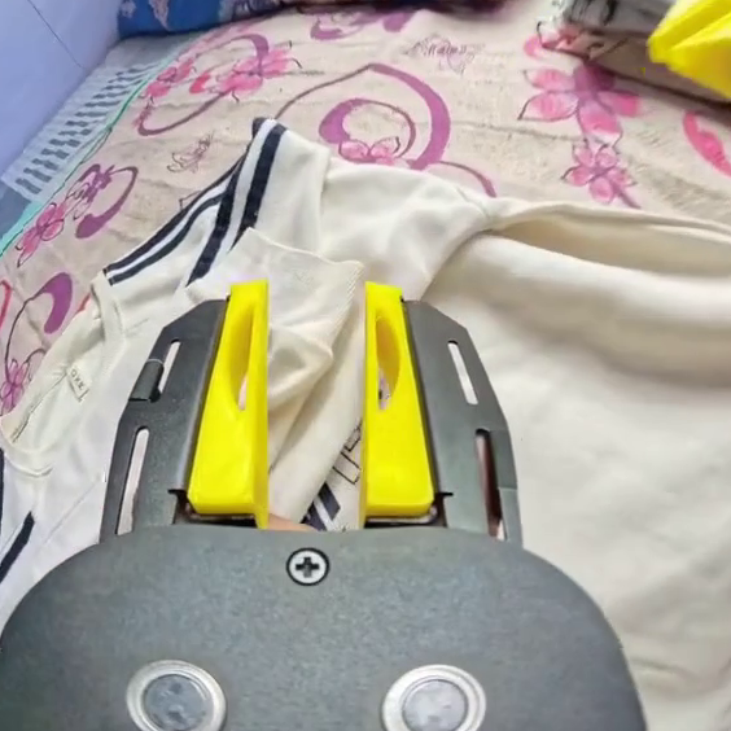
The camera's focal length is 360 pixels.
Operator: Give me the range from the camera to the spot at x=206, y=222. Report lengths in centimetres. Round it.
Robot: Estimated at 32 cm.
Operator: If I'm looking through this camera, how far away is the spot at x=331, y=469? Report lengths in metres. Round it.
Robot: Close to 0.21 m.
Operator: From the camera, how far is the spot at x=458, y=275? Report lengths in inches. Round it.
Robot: Depth: 10 in.
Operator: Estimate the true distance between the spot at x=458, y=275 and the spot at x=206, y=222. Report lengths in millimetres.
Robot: Around 246 mm, point to point.
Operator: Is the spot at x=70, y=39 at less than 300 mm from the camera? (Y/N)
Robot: N.
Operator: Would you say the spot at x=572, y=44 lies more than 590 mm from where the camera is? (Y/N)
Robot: N.
